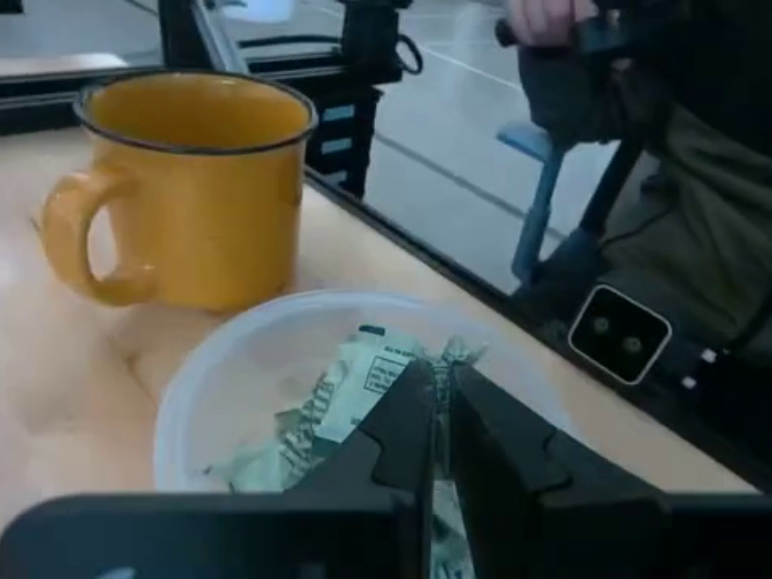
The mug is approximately 104 mm in width.
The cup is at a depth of 242 mm.
